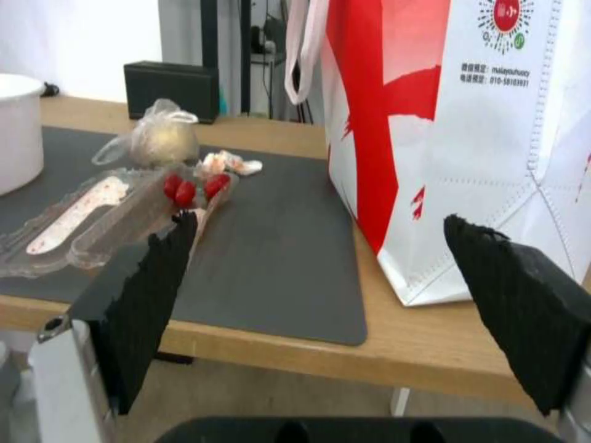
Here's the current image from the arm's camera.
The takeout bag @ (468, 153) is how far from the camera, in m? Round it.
0.25
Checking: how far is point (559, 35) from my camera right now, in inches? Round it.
9
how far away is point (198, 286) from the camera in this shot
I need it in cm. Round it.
28
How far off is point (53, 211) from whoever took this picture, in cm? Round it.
34
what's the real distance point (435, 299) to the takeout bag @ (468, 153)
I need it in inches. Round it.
4
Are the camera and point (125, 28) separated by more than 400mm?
Yep.
